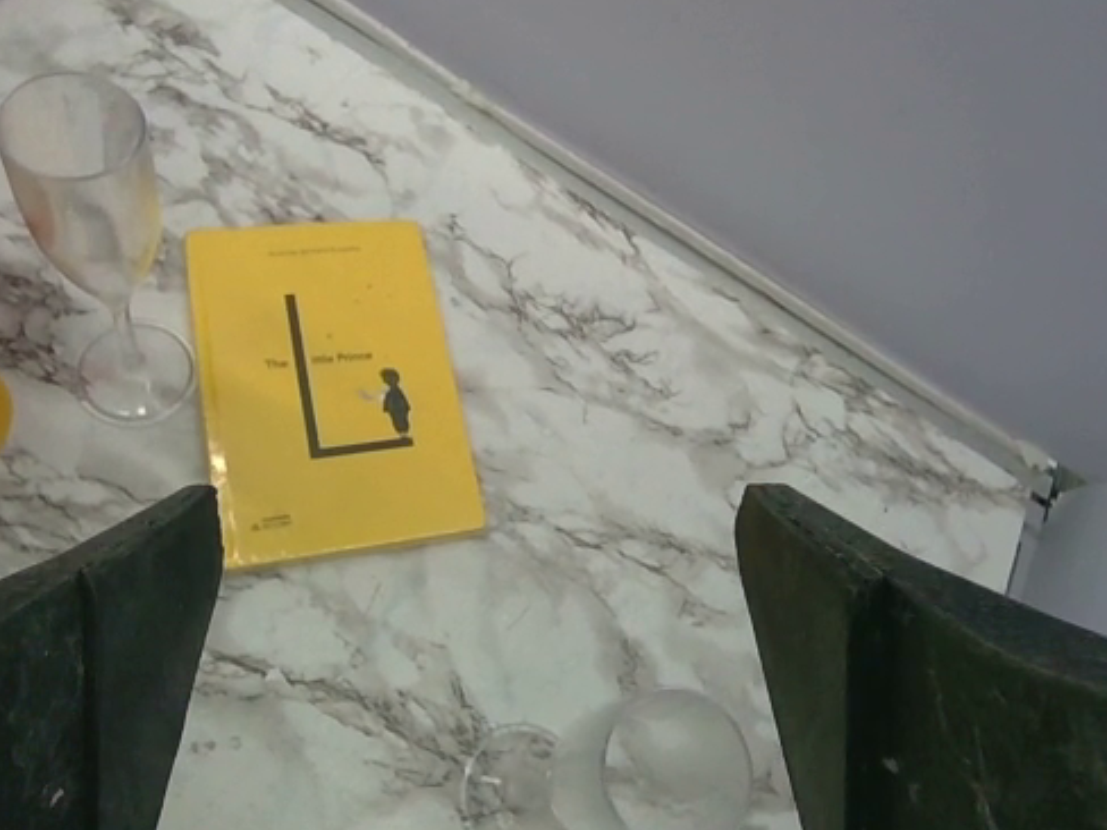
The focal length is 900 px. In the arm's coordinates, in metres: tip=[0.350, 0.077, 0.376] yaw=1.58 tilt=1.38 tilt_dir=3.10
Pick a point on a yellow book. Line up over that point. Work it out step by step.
Yellow book: at (327, 386)
Where the gripper would land: (324, 750)
Gap right in the picture ~ -0.016 m
Gap up in the picture ~ 0.199 m
Picture right, in the arm's axes = (cos(yaw), sin(yaw)) = (cos(1.58), sin(1.58)) = (-0.009, 1.000)
Picture up, in the arm's axes = (-sin(yaw), cos(yaw)) = (-1.000, -0.009)
Move = gap right * picture right + gap up * picture up = -0.016 * (-0.009, 1.000) + 0.199 * (-1.000, -0.009) = (-0.199, -0.018) m
Target = tip + move = (0.350, 0.077) + (-0.199, -0.018) = (0.151, 0.059) m
Length of the move = sqrt((-0.199)**2 + (-0.018)**2) = 0.200 m
Lined up already (within 0.02 m)? 0.200 >= 0.02, so no
